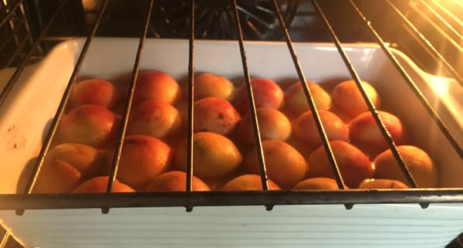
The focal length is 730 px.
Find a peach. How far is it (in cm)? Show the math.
Location: (345, 163)
Edge pixels: (309, 158), (373, 168)
Apparent size = √((373 - 309)² + (168 - 158)²) = 65 px
Actual size ≈ 5.2 cm
Distance from the camera = focal length × actual size / apparent size = 730 × 5.2 / 65 = 58.4 cm
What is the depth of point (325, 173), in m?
0.588
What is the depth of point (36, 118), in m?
0.609
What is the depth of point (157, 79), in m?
0.666
